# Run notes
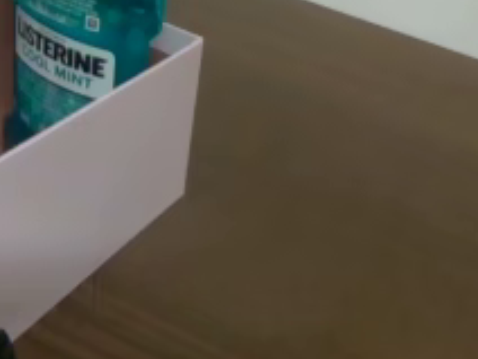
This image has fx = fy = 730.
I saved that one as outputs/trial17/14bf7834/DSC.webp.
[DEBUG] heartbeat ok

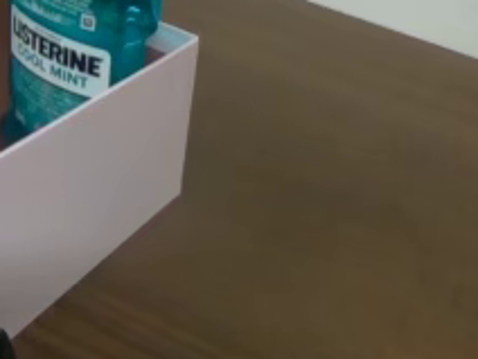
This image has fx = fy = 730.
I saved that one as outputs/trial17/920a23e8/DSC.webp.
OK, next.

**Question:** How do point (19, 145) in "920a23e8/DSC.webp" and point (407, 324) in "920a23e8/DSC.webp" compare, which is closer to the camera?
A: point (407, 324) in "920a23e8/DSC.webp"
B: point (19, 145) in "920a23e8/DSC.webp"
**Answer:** B

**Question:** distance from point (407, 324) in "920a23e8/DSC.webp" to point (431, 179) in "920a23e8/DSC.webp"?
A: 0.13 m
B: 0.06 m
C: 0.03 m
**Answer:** A

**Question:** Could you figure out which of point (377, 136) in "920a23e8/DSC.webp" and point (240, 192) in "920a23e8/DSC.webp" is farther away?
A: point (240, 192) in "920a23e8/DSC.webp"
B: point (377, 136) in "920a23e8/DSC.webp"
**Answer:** B

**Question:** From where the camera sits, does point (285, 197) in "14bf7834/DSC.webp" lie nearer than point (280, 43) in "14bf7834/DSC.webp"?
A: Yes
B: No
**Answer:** A

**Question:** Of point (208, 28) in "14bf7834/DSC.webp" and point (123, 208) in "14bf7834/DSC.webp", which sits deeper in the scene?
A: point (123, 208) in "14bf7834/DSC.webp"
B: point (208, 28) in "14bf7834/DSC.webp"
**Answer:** B

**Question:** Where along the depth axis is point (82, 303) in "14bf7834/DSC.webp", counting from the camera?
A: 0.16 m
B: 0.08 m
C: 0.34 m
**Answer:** C

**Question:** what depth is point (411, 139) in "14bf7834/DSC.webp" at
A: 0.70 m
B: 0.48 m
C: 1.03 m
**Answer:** B

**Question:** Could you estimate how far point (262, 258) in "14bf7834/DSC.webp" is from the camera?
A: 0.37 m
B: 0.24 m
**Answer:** A

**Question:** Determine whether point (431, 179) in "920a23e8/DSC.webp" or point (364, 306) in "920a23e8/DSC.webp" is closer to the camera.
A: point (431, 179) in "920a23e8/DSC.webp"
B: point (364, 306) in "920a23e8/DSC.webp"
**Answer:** B

